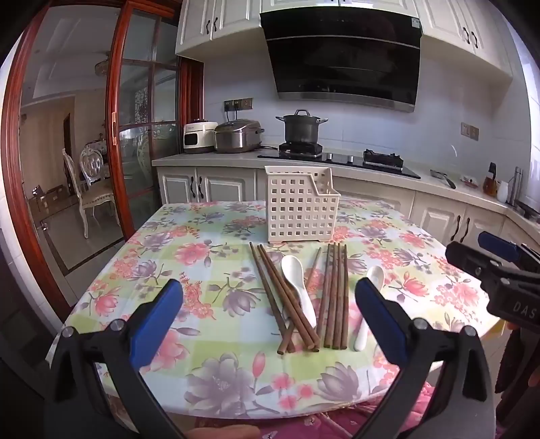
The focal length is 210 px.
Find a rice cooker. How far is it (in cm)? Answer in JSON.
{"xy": [199, 137], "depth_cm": 127.7}
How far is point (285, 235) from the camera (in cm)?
42.7
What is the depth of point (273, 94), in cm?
131.8
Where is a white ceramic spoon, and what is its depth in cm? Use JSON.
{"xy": [291, 265], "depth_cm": 35.2}
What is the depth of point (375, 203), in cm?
69.5
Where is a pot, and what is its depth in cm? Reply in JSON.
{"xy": [300, 127], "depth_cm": 101.6}
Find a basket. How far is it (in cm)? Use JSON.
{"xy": [302, 202], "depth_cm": 39.7}
